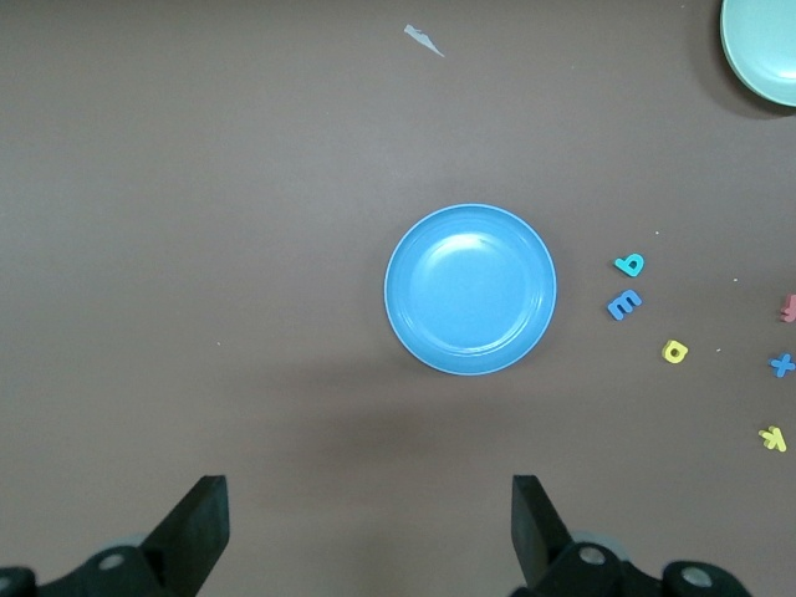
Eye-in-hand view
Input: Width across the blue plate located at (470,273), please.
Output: 19.5 cm
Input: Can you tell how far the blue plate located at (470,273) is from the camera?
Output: 56.7 cm
